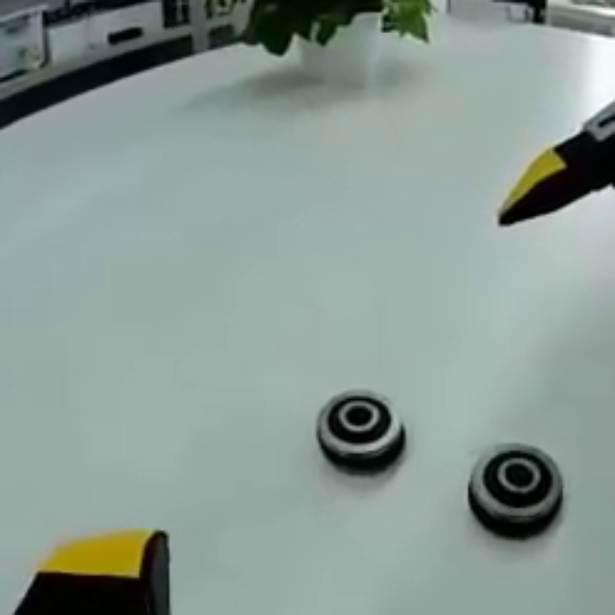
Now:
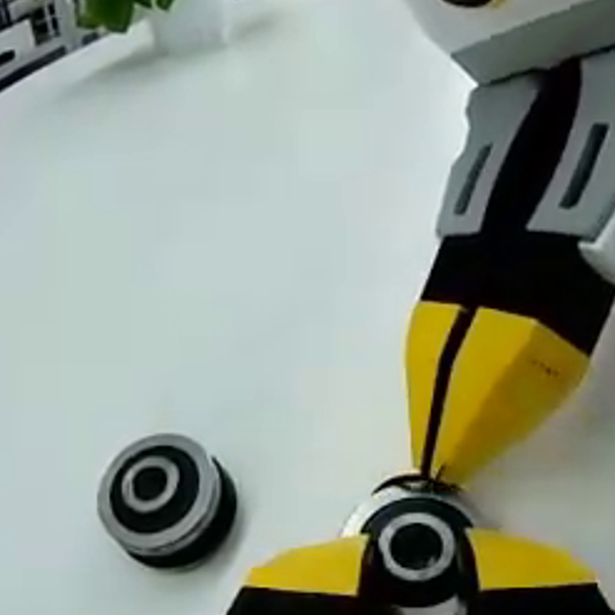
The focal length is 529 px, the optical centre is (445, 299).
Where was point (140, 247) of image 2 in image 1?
[323, 260]
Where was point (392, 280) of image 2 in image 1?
[512, 323]
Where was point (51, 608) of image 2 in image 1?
[254, 488]
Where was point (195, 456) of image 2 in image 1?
[387, 405]
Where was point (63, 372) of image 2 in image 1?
[266, 337]
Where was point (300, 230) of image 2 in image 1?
[449, 274]
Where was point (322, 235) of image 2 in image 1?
[465, 281]
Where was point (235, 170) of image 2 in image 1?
[395, 215]
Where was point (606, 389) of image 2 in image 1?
out of view
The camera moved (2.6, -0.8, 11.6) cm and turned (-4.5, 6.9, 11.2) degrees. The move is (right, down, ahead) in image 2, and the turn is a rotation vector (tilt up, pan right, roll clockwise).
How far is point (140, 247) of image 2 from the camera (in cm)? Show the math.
Same point in image 1: (323, 260)
Lens distortion: too large to triangulate
Depth ≈ 26.2 cm
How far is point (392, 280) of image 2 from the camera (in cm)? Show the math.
Same point in image 1: (512, 323)
Lens distortion: small
Corrected for the turn = (512, 323) rotated by (4.5, -6.9, -11.2) degrees = (448, 274)
Parallax in x = 448 − 392 = 56 px
Pixels from centre = 448 − 445 = 3 px
Depth = (focal length × move right − pixels from centre × move ahead) ÷ parallax = (529 × 2.6 − 3 × 11.6) ÷ 56 = (1375.4 − 34.8) ÷ 56 = 1340.6 ÷ 56 = 23.9 cm
